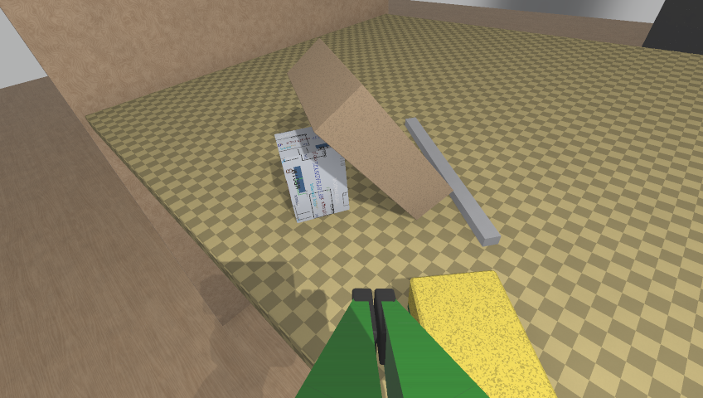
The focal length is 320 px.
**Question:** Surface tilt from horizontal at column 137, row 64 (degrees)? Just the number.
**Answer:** 90

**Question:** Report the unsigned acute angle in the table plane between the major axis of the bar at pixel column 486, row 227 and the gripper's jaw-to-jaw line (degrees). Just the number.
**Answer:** 80

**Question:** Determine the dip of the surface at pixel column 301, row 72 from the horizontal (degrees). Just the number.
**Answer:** 36

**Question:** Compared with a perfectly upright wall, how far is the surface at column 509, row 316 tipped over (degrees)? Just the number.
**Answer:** 90

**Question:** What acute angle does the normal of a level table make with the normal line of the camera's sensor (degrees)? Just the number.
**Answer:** 49

